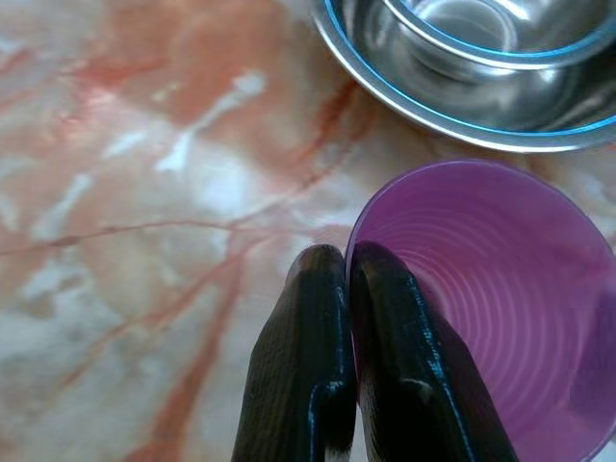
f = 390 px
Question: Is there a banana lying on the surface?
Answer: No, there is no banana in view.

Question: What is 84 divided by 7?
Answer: It is 12.

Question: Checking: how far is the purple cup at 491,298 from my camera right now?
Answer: About 13.8 cm

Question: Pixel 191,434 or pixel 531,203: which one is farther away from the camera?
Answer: Pixel 191,434

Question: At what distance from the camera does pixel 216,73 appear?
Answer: About 20.1 cm

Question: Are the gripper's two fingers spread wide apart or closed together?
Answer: The two fingers are closed together, with the cup's rim between them.

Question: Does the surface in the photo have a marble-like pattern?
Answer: Yes, the surface has a veined, marble-like pattern.

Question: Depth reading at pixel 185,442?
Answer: About 15.1 cm

